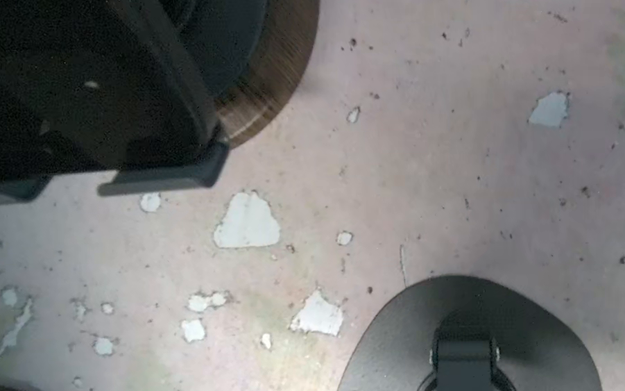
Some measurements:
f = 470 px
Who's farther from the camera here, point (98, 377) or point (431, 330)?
Point (98, 377).

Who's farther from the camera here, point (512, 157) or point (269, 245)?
Point (269, 245).

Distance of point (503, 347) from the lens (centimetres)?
13 cm.

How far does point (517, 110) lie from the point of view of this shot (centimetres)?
13 cm.

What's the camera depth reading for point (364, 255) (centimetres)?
15 cm.

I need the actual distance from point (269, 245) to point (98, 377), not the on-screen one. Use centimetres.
7 cm.

